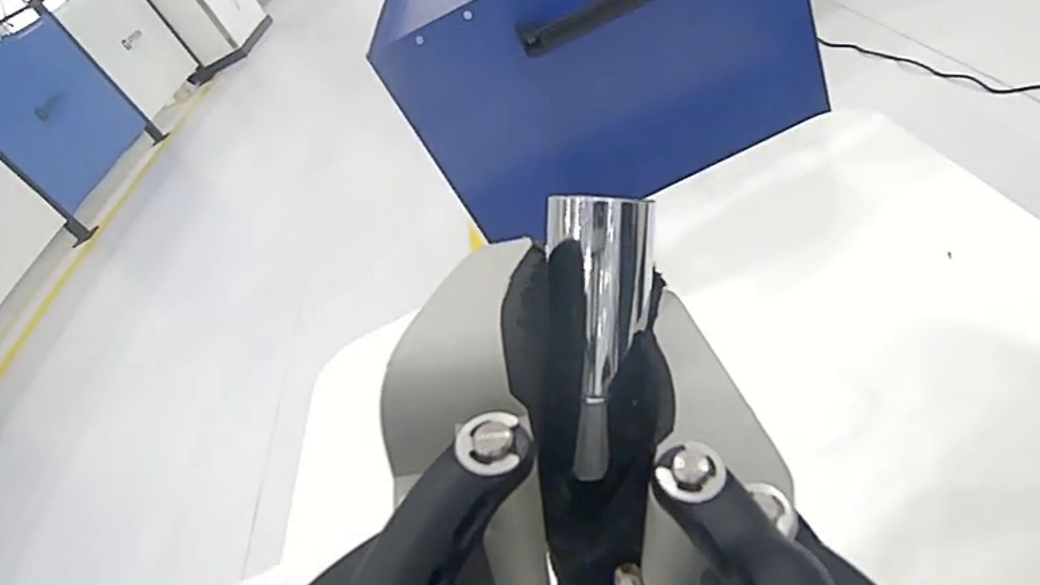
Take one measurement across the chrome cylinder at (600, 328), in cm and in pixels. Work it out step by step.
Real size ≈ 4.8 cm
Opposite edges: (600, 196), (600, 477)
Size in the image = 477 - 196 = 281 px
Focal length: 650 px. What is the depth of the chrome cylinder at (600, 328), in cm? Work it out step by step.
Depth = focal length · real size / size in the image = 650 · 4.8 / 281 = 11.1 cm
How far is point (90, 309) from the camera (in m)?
2.858
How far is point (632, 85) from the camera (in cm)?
62.6
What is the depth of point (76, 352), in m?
2.574
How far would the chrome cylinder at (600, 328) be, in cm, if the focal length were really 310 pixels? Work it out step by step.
Depth = focal length · real size / size in the image = 310 · 4.8 / 281 = 5.3 cm
